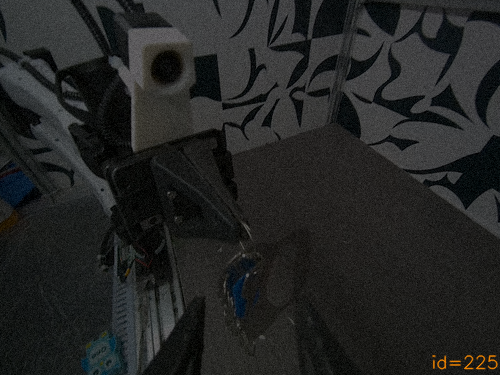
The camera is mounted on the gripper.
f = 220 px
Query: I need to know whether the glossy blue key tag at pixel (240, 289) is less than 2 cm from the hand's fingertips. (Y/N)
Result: N
